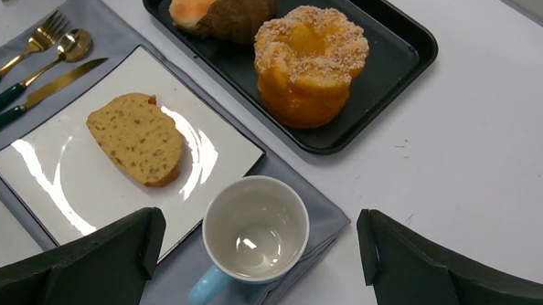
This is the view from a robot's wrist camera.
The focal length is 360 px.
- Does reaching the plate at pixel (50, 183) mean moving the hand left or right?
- Left
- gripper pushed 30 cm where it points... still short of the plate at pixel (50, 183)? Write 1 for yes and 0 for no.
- 0
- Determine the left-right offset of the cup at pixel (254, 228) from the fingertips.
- Left 1.4 cm
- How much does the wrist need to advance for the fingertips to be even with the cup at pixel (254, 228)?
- 10.5 cm
